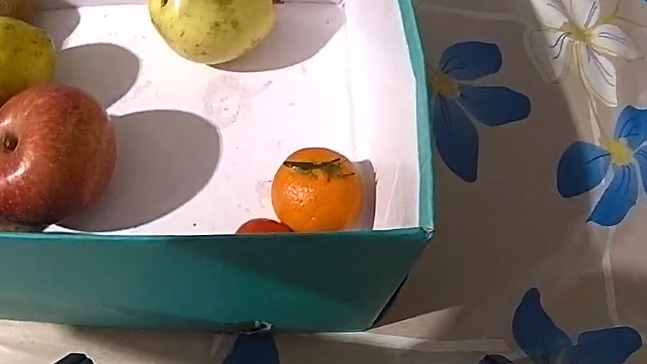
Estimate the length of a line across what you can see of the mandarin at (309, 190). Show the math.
True size: about 4.1 cm
Opposite edges: (270, 190), (364, 190)
Size in the image = 364 - 270 = 94 px
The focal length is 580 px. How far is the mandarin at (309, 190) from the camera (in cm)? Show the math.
Depth = focal length * true size / size in the image = 580 * 4.1 / 94 = 25.3 cm
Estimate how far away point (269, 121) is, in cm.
30.2
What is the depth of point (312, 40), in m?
0.33
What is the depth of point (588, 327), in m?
0.26
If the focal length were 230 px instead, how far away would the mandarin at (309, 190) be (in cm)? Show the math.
Depth = focal length * true size / size in the image = 230 * 4.1 / 94 = 10.0 cm
